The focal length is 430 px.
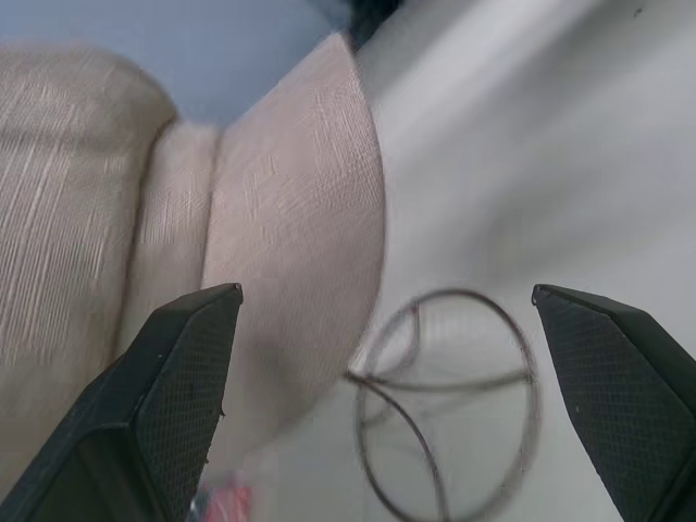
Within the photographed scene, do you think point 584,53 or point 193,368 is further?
point 584,53

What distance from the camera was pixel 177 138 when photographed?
0.147 metres

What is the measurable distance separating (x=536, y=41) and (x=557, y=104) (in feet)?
0.249

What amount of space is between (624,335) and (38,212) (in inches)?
5.02

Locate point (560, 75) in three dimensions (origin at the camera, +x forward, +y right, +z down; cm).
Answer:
(30.4, 15.2, -13.4)

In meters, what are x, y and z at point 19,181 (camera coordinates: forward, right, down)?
(0.102, -0.080, -0.020)

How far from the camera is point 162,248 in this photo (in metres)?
0.124

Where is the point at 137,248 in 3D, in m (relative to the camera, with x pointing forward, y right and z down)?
(0.122, -0.060, -0.004)

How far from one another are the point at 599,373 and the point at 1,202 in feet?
0.433

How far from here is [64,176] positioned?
12.2 centimetres

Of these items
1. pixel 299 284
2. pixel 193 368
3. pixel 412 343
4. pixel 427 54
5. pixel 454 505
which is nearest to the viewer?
pixel 193 368

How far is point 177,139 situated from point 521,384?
8.52 inches

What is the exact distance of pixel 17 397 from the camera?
0.312 feet

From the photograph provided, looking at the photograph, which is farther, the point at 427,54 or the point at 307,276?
the point at 427,54

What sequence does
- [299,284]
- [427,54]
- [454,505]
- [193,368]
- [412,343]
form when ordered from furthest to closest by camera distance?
[427,54] > [412,343] > [454,505] > [299,284] > [193,368]

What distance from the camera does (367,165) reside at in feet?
0.407

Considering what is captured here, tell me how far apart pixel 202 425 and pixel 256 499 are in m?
0.416

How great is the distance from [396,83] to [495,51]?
14.5 cm

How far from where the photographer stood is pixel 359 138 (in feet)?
0.411

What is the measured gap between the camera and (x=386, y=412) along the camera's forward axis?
323mm

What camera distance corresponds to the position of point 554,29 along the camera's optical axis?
12.79 inches

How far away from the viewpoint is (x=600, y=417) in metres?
0.079

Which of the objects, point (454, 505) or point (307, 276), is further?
point (454, 505)
